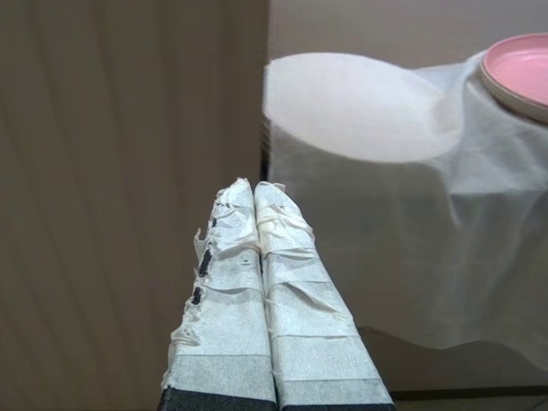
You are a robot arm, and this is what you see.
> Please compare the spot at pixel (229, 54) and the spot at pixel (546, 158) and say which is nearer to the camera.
Between the spot at pixel (229, 54) and the spot at pixel (546, 158), the one more in the foreground is the spot at pixel (229, 54).
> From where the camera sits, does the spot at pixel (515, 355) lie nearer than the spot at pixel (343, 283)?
no
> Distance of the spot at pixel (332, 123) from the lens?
In this image, the depth of the spot at pixel (332, 123) is roughly 502 millimetres.
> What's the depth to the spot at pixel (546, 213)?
The spot at pixel (546, 213) lies at roughly 512 millimetres from the camera.
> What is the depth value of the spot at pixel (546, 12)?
In camera coordinates, the spot at pixel (546, 12) has a depth of 727 millimetres.
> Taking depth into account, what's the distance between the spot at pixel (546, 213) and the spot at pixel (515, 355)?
The distance from the spot at pixel (546, 213) to the spot at pixel (515, 355) is 297 millimetres.
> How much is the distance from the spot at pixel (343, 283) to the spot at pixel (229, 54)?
Taking depth into account, the spot at pixel (343, 283) and the spot at pixel (229, 54) are 300 millimetres apart.
